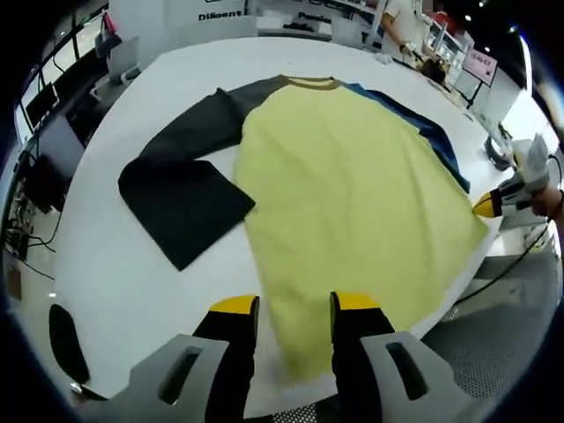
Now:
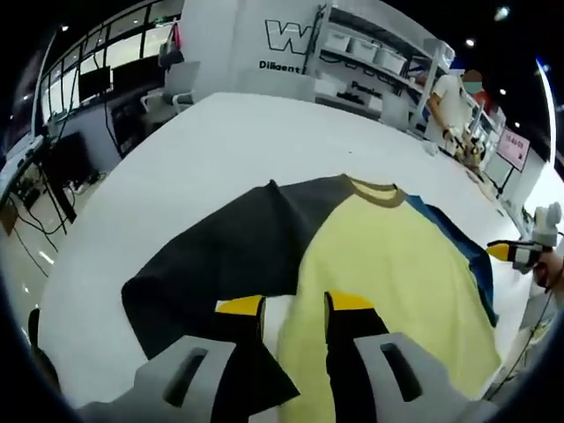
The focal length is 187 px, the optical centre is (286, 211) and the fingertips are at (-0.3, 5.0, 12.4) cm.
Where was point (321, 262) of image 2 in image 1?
[262, 124]
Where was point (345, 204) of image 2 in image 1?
[281, 90]
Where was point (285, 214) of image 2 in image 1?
[230, 104]
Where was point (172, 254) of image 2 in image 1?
[150, 146]
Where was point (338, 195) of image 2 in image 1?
[275, 86]
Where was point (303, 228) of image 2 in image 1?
[244, 107]
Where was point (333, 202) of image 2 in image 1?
[270, 90]
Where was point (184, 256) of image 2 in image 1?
[158, 144]
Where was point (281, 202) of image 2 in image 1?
[227, 99]
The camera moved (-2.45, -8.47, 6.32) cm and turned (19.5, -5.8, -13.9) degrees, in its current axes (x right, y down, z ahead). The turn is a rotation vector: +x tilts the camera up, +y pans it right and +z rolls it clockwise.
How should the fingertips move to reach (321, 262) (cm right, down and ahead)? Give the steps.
Same point in image 1: (262, 124)
Lens distortion: too large to triangulate
Estimated depth: about 17.7 cm
Right of the camera: about 3.4 cm
Down from the camera: about 5.0 cm
From the fingertips = (right, down, depth) - fingertips = (3.4, 5.0, 17.7) - (-0.3, 5.0, 12.4) = (3.7, 0.0, 5.3) cm
Would closing now pinch that exact spot? no
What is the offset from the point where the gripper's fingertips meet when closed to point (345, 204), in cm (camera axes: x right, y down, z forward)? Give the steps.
Same point in image 1: (281, 90)
Lens distortion: too large to triangulate
Estimated depth: about 25.2 cm
Right of the camera: about 8.3 cm
Down from the camera: about -1.1 cm
From the fingertips = (right, down, depth) - fingertips = (8.3, -1.1, 25.2) - (-0.3, 5.0, 12.4) = (8.6, -6.1, 12.8) cm
Would closing now pinch that exact spot? no
